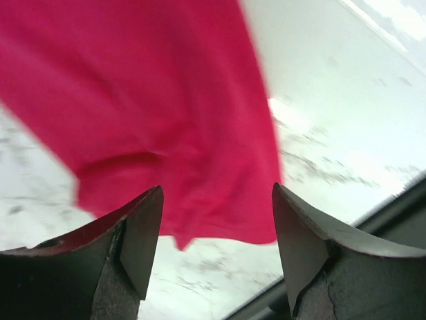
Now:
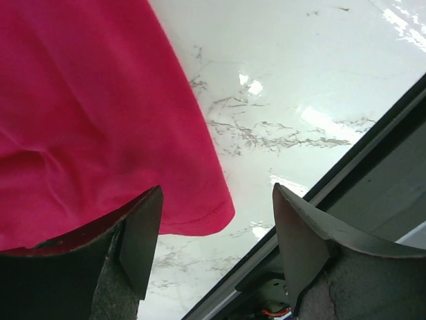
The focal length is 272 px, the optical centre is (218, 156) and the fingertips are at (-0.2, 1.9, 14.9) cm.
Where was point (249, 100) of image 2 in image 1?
[315, 138]
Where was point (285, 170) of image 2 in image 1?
[336, 201]
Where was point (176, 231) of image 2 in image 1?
[236, 237]
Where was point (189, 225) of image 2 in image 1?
[248, 232]
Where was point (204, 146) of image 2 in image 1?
[274, 170]
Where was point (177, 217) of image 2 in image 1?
[241, 224]
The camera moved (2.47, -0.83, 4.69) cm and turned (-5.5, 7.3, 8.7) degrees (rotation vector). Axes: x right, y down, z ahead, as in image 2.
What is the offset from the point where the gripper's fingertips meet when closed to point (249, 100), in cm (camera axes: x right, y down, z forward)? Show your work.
Same point in image 1: (315, 138)
Lens distortion: small
Corrected for the turn = (315, 138) rotated by (5.5, -7.3, -8.7) degrees = (273, 101)
Shift in x = 273 - 249 = 24 px
Pixels from centre = 273 - 218 = 55 px
Depth = (focal length · move right - pixels from centre · move ahead) / shift = (272 · 2.47 - 55 · 4.69) / 24 = (671.84 - 257.95) / 24 = 413.89 / 24 = 17.2 cm
Right of the camera = (x - centre x) · depth / focal length = (249 - 218) · 17.2 / 272 = 2.0 cm
Down from the camera = (y - centre y) · depth / focal length = (100 - 156) · 17.2 / 272 = -3.5 cm
Offset = (right, down, depth) - fingertips = (2.0, -3.5, 17.2) - (-0.2, 1.9, 14.9) = (2.2, -5.4, 2.3) cm
Between the fingers? no
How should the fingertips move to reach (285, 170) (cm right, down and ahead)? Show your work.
Same point in image 1: (336, 201)
Lens distortion: small, but the parallax is too slight for a reliable depth
Depth ≈ 20.7 cm
Right of the camera = (x - centre x) · depth / focal length = (285 - 218) · 20.7 / 272 = 5.1 cm
Down from the camera = (y - centre y) · depth / focal length = (170 - 156) · 20.7 / 272 = 1.1 cm
Offset = (right, down, depth) - fingertips = (5.1, 1.1, 20.7) - (-0.2, 1.9, 14.9) = (5.3, -0.8, 5.8) cm
Between the fingers? no
